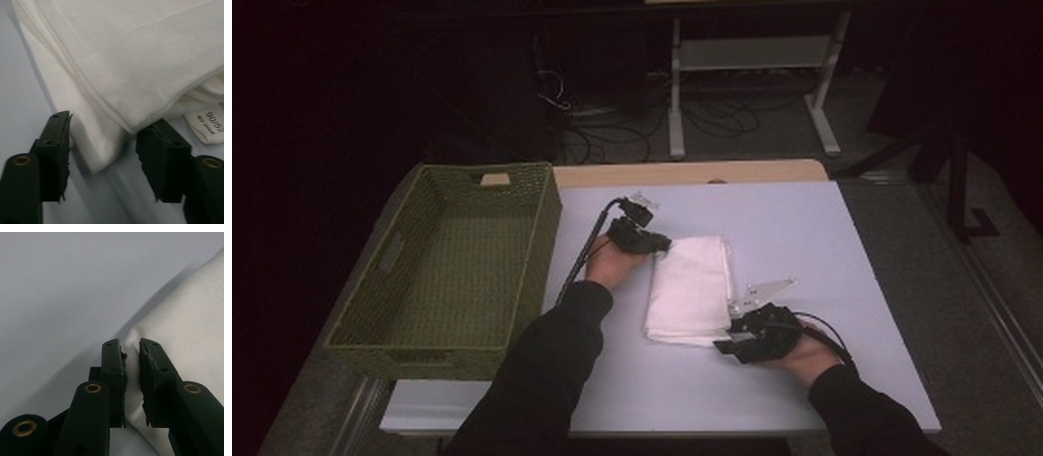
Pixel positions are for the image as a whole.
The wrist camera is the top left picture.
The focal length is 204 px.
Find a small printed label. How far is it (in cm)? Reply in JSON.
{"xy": [213, 123], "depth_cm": 10.9}
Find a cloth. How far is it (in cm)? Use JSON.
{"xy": [147, 51], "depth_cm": 10.3}
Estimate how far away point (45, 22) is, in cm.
12.9
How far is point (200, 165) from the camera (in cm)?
6.1
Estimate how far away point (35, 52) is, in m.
0.131
